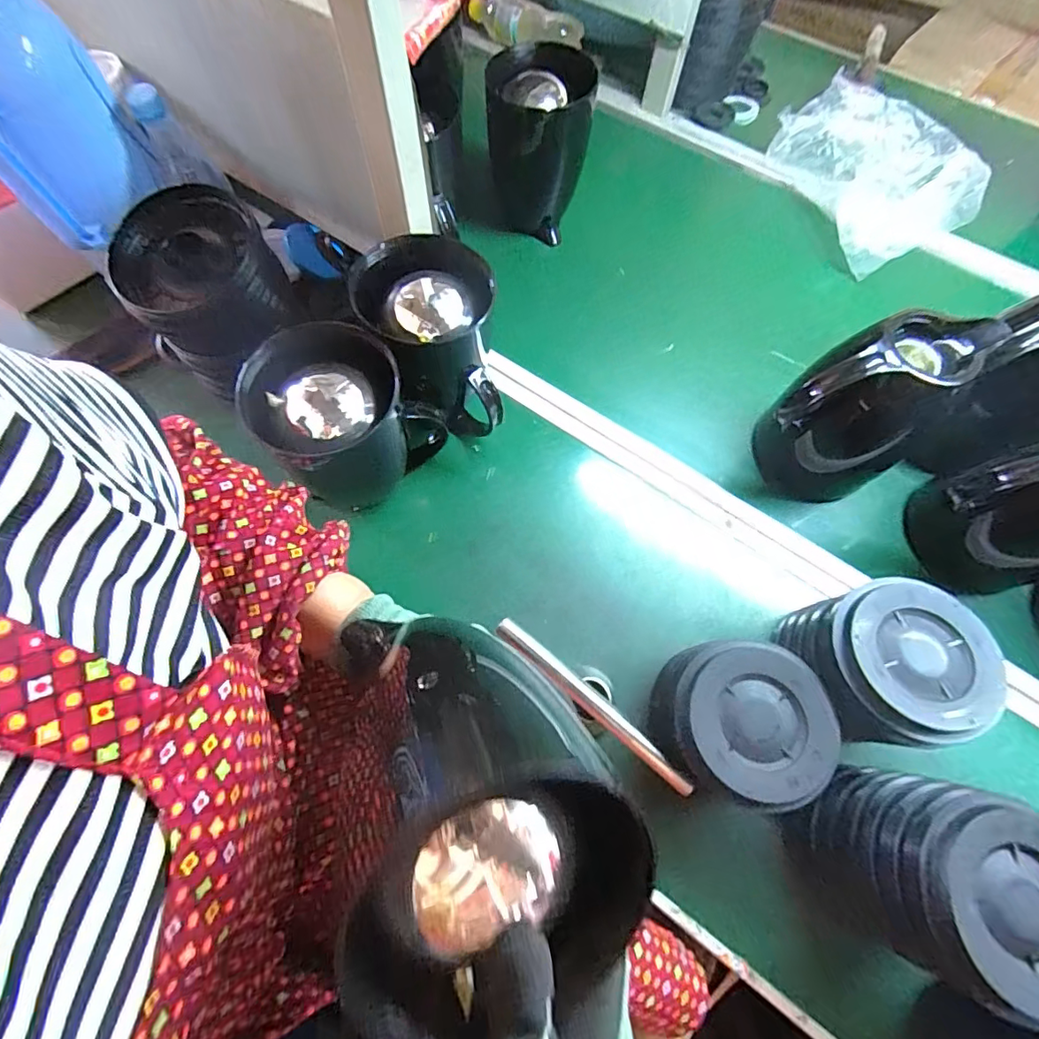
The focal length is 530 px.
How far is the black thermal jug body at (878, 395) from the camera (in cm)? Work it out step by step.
Edges: (777, 495), (957, 317)
True size ≈ 24.8 cm
Size in pixels = √((957 - 777)² + (495 - 317)²) = 253 px
Depth = focal length × true size / size in pixels = 530 × 24.8 / 253 = 52.0 cm
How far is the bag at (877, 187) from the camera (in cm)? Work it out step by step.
Edges: (838, 70), (956, 231)
True size ≈ 28.2 cm
Size in pixels = √((956 - 838)² + (231 - 70)²) = 200 px
Depth = focal length × true size / size in pixels = 530 × 28.2 / 200 = 74.7 cm
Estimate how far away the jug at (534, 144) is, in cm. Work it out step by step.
Edges: (547, 41), (520, 236)
True size ≈ 25.8 cm
Size in pixels = √((547 - 520)² + (236 - 41)²) = 197 px
Depth = focal length × true size / size in pixels = 530 × 25.8 / 197 = 69.4 cm
